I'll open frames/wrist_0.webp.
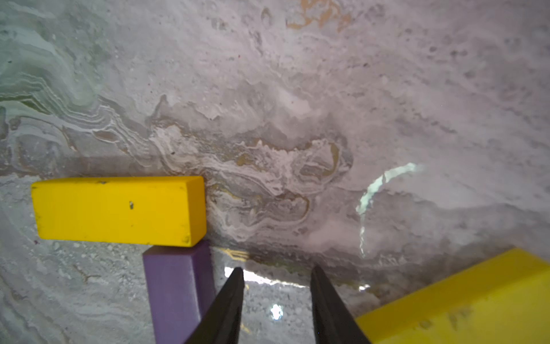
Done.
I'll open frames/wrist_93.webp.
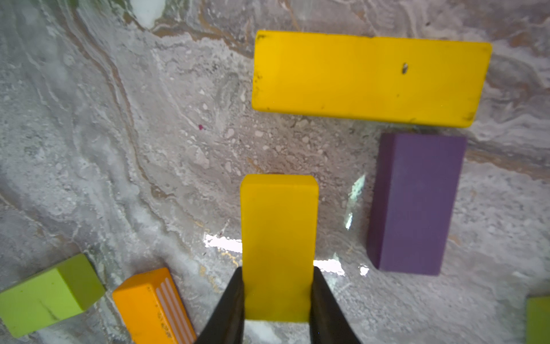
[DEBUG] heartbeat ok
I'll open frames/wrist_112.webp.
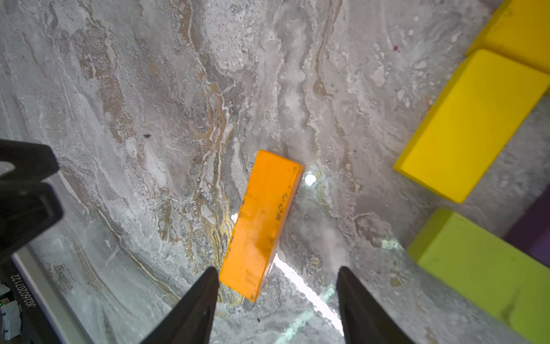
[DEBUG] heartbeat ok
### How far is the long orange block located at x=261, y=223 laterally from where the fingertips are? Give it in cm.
Left 0.9 centimeters

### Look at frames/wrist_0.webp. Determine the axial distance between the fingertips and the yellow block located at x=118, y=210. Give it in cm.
1.3 centimeters

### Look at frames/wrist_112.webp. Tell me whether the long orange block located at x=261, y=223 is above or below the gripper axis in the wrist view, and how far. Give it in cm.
Up 0.6 centimeters

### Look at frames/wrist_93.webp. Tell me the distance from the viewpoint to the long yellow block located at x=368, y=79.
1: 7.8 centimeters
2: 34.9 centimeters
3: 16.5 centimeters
1: 7.8 centimeters

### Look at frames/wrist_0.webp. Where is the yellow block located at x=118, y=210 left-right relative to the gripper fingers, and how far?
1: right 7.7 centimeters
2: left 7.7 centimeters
2: left 7.7 centimeters

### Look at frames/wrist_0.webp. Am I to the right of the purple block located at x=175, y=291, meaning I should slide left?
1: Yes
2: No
1: Yes

